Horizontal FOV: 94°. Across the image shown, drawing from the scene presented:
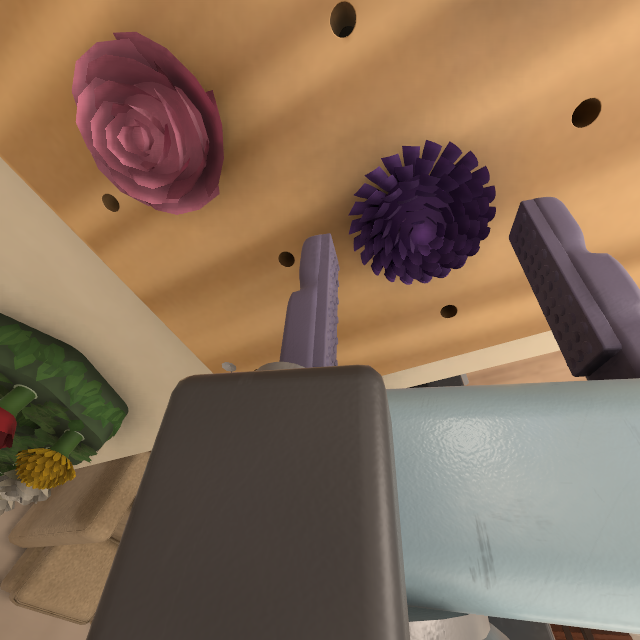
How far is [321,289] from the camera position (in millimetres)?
94

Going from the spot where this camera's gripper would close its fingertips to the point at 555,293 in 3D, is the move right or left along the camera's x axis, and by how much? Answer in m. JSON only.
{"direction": "right", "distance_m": 0.057}

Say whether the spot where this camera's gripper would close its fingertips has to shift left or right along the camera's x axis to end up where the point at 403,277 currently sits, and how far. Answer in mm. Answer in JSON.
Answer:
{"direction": "right", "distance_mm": 29}

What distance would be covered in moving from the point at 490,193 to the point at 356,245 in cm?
5.2

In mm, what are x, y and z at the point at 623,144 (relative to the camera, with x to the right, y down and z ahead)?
(125, -72, 121)

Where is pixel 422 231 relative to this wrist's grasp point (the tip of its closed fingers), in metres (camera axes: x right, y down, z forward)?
(0.030, -0.004, -0.010)

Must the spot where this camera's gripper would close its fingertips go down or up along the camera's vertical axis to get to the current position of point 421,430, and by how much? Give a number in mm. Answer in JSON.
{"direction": "down", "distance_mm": 47}

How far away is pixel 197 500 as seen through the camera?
3.3 centimetres

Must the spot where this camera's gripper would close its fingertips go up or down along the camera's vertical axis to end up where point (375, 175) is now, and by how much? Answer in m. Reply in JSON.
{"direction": "up", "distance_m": 0.025}

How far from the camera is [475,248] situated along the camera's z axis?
0.112 meters

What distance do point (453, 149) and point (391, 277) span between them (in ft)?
0.161

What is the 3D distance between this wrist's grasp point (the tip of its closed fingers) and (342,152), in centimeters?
5.3

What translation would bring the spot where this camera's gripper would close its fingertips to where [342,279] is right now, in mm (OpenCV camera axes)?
(7, 4, 58)

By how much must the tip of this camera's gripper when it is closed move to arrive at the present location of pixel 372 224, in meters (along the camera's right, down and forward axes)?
(0.015, -0.010, 0.003)

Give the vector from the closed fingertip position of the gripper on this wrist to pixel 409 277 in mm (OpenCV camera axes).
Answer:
(31, 10, 9)

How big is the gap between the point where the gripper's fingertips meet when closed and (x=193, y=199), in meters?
0.061

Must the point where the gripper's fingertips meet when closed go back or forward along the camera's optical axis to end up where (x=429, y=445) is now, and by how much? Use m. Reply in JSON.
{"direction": "back", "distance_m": 0.066}

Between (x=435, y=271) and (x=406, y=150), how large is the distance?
4.5 cm

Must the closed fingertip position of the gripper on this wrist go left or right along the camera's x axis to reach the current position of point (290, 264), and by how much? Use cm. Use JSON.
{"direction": "left", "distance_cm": 2.4}

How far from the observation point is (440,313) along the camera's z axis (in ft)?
0.591
